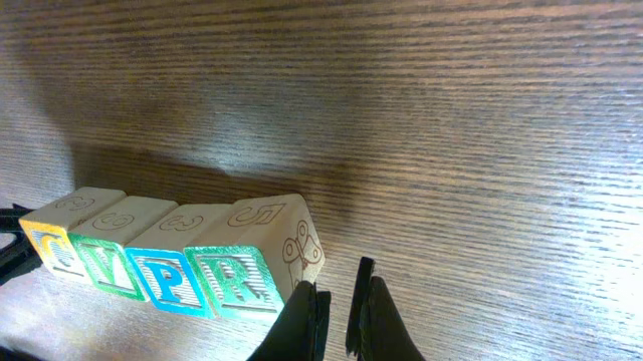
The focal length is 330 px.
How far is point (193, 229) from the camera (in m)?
0.114
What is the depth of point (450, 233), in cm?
10.0
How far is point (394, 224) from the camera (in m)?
0.106
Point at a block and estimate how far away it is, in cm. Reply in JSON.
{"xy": [47, 224], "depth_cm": 12.7}
